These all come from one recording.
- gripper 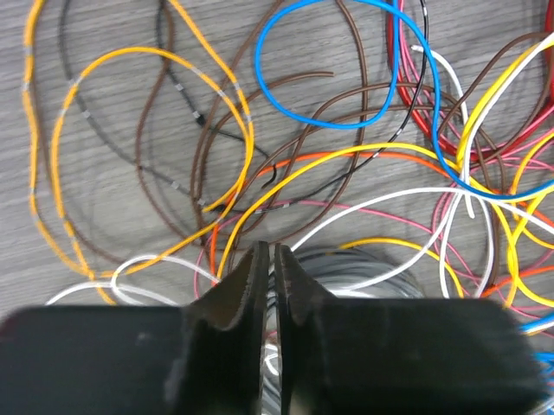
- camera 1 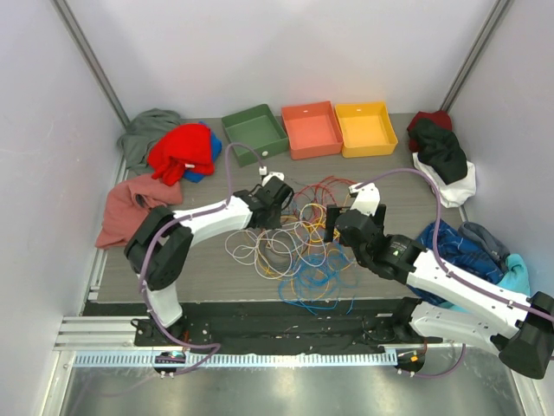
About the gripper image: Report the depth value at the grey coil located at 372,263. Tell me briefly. The grey coil located at 372,263 has a depth from the camera of 16.5 centimeters.
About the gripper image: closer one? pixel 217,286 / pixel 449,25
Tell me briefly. Of pixel 217,286 and pixel 449,25, nearest the camera position is pixel 217,286.
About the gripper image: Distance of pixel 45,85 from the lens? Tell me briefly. Along the camera's viewing axis, pixel 45,85 is 14.2 centimeters out.
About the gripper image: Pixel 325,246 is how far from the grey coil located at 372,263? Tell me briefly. Measured point to point, the grey coil located at 372,263 and pixel 325,246 are 2.4 centimeters apart.
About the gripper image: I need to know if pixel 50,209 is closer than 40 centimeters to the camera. yes
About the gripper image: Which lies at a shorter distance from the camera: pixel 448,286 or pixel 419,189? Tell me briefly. From the camera's viewpoint, the closer of pixel 448,286 and pixel 419,189 is pixel 419,189.
